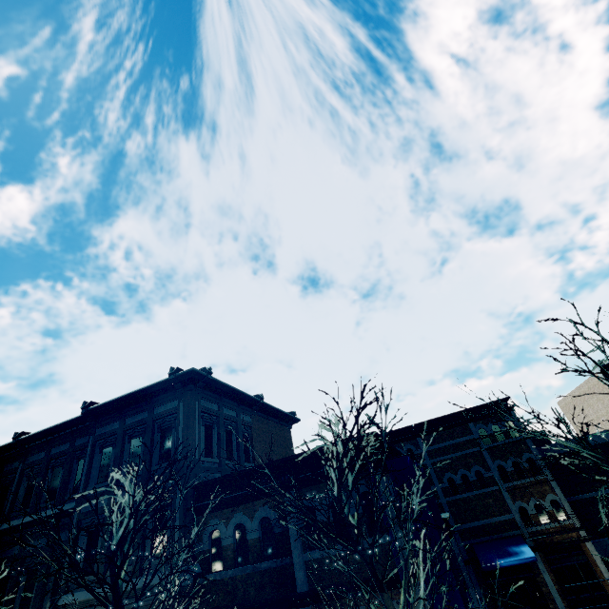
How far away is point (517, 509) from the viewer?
65.8 feet

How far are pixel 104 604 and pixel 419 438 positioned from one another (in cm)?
2256

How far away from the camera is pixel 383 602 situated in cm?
562

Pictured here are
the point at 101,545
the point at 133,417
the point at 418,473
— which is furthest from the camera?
the point at 133,417

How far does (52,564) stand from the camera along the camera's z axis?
6.09 m

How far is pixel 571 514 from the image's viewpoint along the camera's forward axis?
18.1 meters

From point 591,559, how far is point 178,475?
2407 centimetres

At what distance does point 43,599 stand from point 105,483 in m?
4.25

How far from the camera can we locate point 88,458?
1358 cm

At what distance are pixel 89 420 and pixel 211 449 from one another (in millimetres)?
6224

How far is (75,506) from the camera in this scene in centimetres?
1256

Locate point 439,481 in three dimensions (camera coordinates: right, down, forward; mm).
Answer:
(9859, 12995, 22297)

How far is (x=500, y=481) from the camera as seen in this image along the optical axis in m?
20.9

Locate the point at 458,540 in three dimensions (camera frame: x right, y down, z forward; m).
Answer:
(10.24, 15.69, 20.28)

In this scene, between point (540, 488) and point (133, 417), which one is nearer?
point (133, 417)

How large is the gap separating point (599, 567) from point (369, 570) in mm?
21983

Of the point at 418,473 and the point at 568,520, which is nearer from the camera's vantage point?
the point at 418,473

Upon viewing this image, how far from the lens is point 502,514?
66.3 ft

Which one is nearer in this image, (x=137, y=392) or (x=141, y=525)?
(x=141, y=525)

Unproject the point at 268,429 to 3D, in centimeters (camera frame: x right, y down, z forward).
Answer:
(-220, 771, 1877)

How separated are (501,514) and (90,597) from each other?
22984mm

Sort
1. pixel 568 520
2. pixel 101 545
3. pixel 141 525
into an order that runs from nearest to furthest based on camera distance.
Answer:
pixel 141 525
pixel 101 545
pixel 568 520

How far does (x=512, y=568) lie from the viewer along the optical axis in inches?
748
